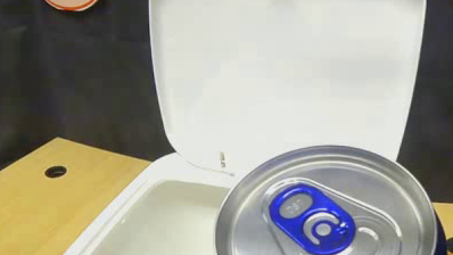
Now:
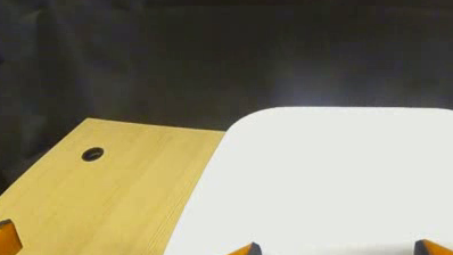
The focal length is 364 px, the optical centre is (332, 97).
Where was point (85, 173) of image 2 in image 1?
[46, 188]
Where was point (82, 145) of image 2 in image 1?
[47, 162]
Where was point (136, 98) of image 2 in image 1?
[102, 125]
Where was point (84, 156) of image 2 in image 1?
[47, 172]
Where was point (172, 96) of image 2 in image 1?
[135, 127]
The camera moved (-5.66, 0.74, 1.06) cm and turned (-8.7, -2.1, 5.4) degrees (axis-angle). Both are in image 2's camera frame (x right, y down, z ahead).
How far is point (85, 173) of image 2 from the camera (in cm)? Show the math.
Same point in image 1: (46, 188)
Lens distortion: too large to triangulate
Depth ≈ 59.9 cm
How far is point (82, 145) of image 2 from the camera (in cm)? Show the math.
Same point in image 1: (47, 162)
Lens distortion: too large to triangulate
Depth ≈ 69.0 cm
